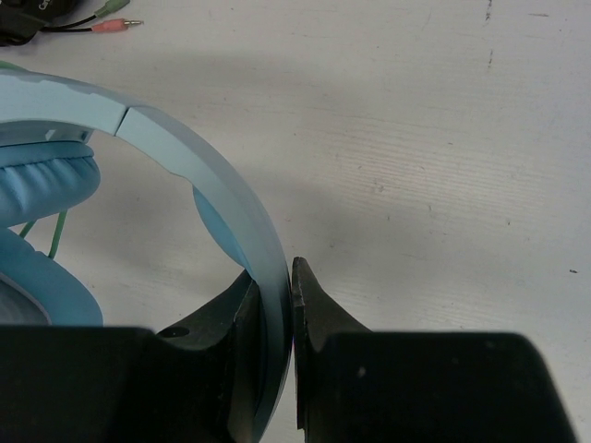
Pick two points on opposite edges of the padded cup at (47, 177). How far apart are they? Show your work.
Actual size ≈ 2.4 cm
Endpoints: (44, 142), (51, 214)
Apparent size = √((51 - 44)² + (214 - 142)²) = 72 px
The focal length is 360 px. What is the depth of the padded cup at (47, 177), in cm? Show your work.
Distance = focal length × actual size / apparent size = 360 × 2.4 / 72 = 12.0 cm
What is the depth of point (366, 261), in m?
0.28
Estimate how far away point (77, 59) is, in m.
0.34
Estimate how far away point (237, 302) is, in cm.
9.8
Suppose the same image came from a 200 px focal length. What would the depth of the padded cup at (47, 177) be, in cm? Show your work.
Distance = focal length × actual size / apparent size = 200 × 2.4 / 72 = 6.7 cm
